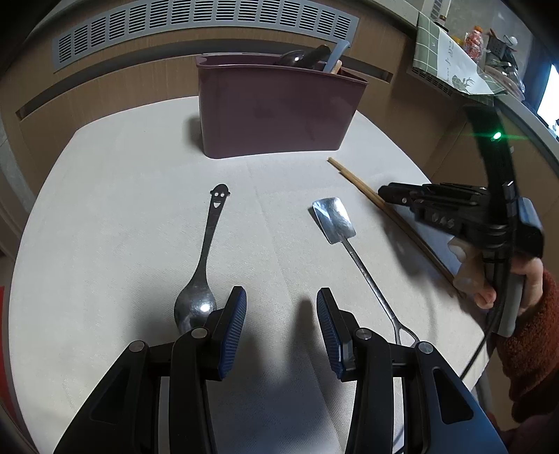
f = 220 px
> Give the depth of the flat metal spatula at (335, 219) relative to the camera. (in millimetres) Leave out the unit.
184
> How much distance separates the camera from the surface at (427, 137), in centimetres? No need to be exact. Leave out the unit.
59
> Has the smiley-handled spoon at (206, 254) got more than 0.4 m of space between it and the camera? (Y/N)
N
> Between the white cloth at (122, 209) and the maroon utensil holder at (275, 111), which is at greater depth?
maroon utensil holder
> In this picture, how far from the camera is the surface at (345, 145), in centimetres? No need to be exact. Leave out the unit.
28
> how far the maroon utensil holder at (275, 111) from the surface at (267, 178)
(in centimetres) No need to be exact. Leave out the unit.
7
